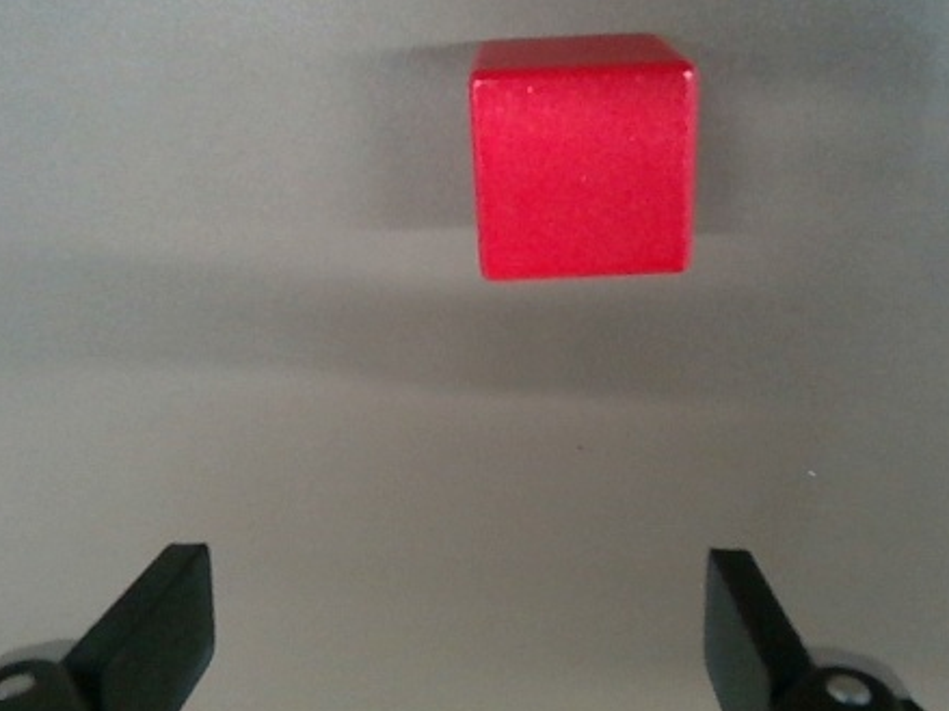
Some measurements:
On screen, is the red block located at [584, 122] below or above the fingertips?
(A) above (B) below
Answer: A
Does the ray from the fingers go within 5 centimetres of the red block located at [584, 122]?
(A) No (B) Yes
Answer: A
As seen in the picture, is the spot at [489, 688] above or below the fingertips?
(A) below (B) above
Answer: A
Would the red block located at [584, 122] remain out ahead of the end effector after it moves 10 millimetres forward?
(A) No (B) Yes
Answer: B
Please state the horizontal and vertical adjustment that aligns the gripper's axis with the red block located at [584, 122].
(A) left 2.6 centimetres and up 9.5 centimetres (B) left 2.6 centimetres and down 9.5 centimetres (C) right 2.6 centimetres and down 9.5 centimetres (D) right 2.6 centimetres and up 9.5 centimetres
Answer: D
